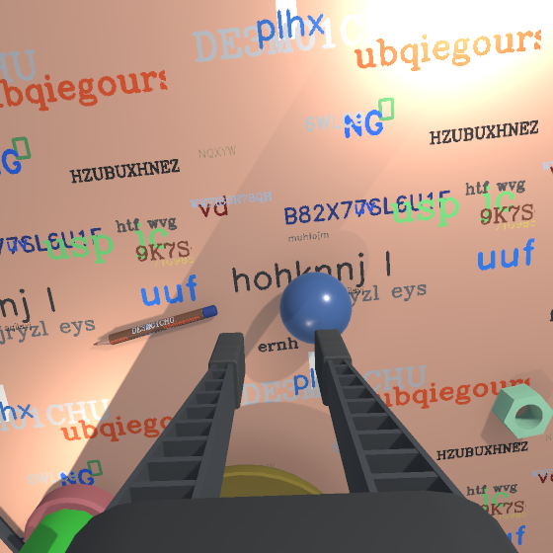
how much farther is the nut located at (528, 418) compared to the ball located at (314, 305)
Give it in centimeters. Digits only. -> 7.4
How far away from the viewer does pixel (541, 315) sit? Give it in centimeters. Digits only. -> 34.6
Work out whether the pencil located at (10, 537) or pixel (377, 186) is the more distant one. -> pencil located at (10, 537)
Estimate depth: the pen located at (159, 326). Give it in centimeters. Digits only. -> 33.0
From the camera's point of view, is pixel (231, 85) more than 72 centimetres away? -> no
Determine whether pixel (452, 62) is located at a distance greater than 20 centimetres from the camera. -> yes
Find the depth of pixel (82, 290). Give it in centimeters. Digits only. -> 33.2
